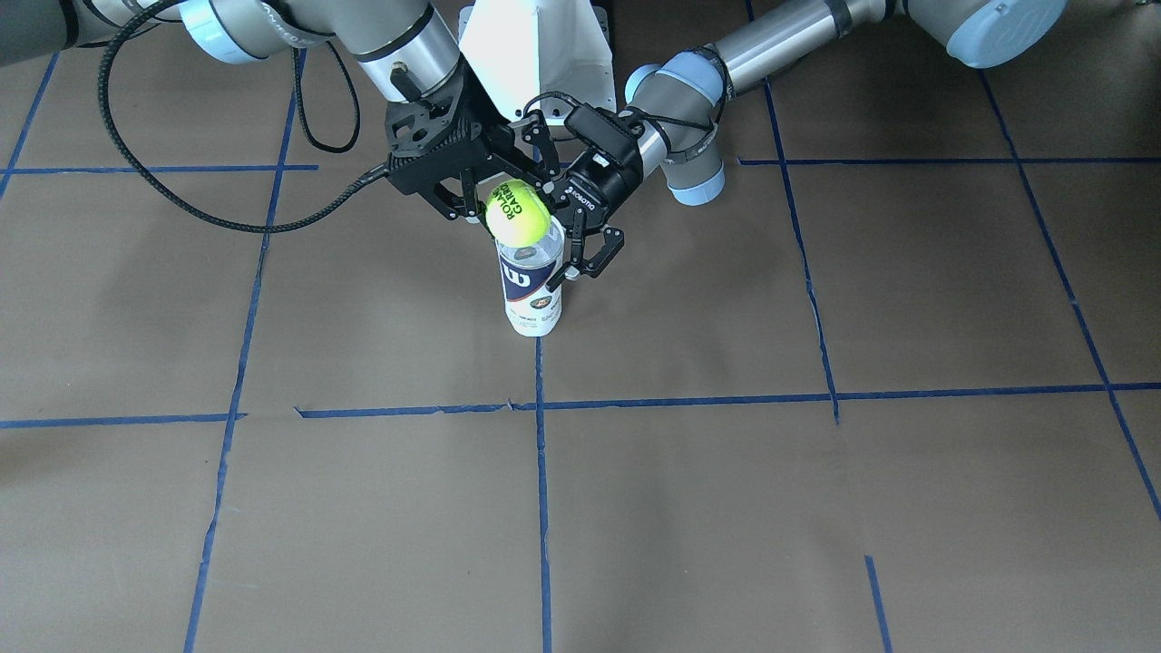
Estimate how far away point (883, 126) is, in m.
1.063
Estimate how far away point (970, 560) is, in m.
0.778
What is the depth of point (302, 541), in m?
0.753
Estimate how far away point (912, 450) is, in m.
0.832
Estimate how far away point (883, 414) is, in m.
0.850
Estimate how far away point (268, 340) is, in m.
0.852
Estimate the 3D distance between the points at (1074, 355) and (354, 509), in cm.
101.2
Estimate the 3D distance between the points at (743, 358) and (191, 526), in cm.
73.3
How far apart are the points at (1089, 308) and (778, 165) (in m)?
0.504
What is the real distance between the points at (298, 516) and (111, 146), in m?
0.674
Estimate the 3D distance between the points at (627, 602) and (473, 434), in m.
0.280
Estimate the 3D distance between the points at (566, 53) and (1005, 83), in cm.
78.7
